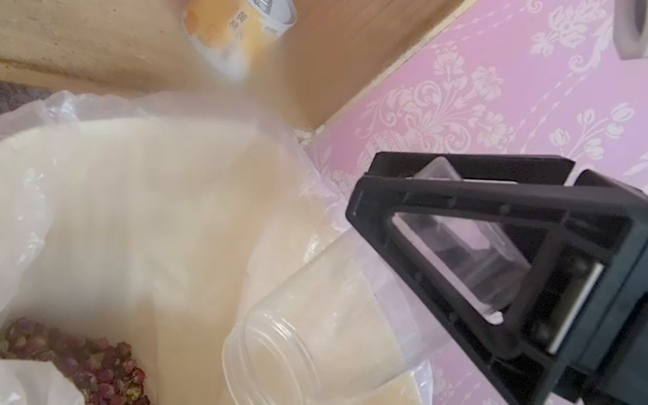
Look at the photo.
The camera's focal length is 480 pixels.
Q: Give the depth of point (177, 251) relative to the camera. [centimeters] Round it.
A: 33 centimeters
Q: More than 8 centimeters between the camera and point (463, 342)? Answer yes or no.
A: Yes
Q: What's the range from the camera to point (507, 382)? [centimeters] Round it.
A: 15 centimeters
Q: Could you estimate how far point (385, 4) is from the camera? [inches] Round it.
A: 16 inches
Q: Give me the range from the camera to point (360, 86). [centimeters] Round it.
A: 43 centimeters
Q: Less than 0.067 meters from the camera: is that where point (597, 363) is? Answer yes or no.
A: No
